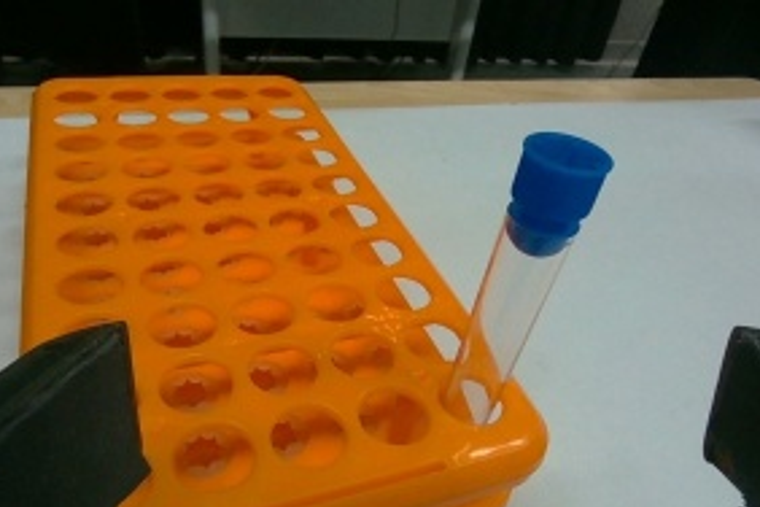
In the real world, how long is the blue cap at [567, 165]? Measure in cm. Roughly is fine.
2
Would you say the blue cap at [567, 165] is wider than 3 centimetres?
No.
